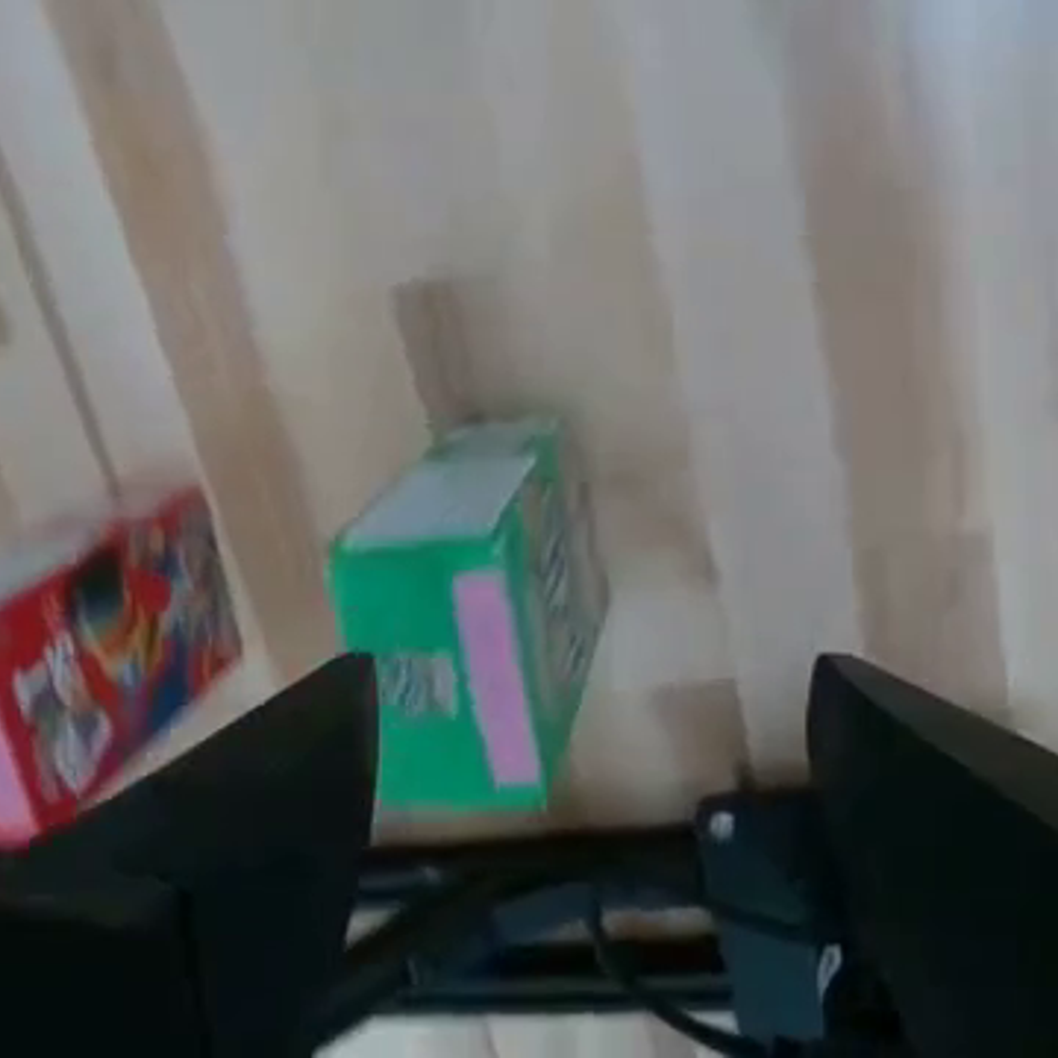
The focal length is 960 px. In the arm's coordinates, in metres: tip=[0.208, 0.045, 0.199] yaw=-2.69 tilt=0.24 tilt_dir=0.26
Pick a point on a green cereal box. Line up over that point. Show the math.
Green cereal box: at (471, 598)
Going straight down, the gripper lands at: (699, 392)
Gap right in the image: about -0.042 m
Gap up in the image: about -0.029 m
Image right, in the arm's axes = (cos(yaw), sin(yaw)) = (cos(-2.69), sin(-2.69)) = (-0.900, -0.436)
Image up, in the arm's axes = (-sin(yaw), cos(yaw)) = (0.436, -0.900)
Move = gap right * image right + gap up * image up = -0.042 * (-0.900, -0.436) + (-0.029) * (0.436, -0.900) = (0.025, 0.044) m
Goal = tip + move = (0.208, 0.045) + (0.025, 0.044) = (0.233, 0.089) m
Length of the move = sqrt(0.025^2 + 0.044^2) = 0.051 m
Lined up before moving (within 0.02 m)? 0.051 >= 0.02, so no
